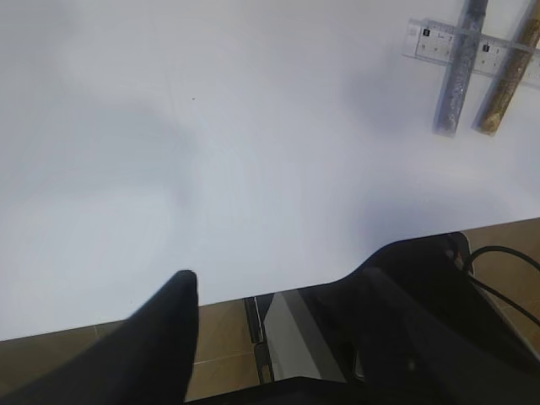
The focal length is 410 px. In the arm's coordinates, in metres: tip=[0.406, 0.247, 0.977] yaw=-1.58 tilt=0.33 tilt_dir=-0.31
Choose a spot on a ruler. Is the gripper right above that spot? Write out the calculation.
Ruler: pixel (430, 38)
Going straight down, the gripper lands at: (248, 214)
Offset right in the picture ≈ 0.145 m
Offset up in the picture ≈ 0.140 m
Picture right, in the arm's axes = (cos(yaw), sin(yaw)) = (cos(-1.58), sin(-1.58)) = (-0.009, -1.000)
Picture up, in the arm's axes = (-sin(yaw), cos(yaw)) = (1.000, -0.009)
Move = offset right · picture right + offset up · picture up = 0.145 · (-0.009, -1.000) + 0.140 · (1.000, -0.009) = (0.139, -0.146) m
Target = tip + move = (0.406, 0.247) + (0.139, -0.146) = (0.545, 0.101) m
Length of the move = √(0.139² + (-0.146)²) = 0.202 m
Lined up (within 0.02 m)? 0.202 ≥ 0.02, so no
